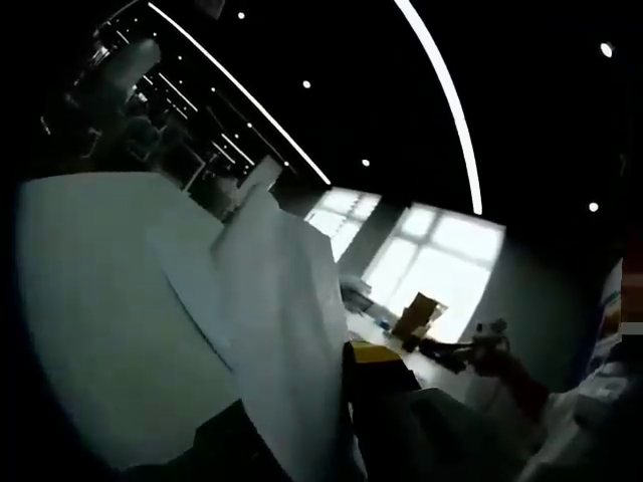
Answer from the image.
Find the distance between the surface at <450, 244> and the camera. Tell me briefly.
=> It's roughly 2.68m from the lens.
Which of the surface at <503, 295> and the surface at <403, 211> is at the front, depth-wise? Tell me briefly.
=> Pretty sure it's the surface at <503, 295>.
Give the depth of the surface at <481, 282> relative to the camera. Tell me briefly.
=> The depth is 2.14m.
